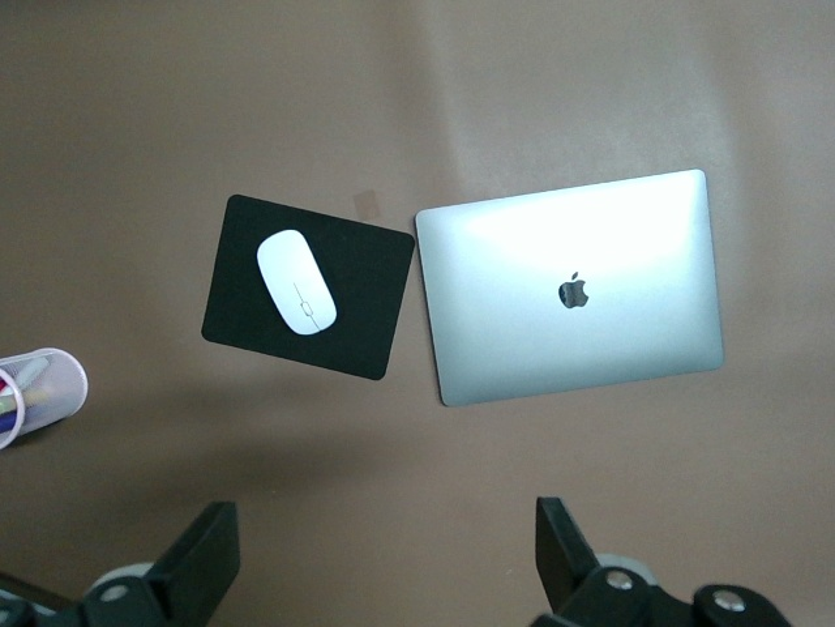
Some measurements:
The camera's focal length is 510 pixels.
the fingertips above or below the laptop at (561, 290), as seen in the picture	Below.
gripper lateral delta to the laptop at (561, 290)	Right 15.6 centimeters.
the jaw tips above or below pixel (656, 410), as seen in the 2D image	Below.
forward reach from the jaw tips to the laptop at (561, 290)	37.3 centimeters.
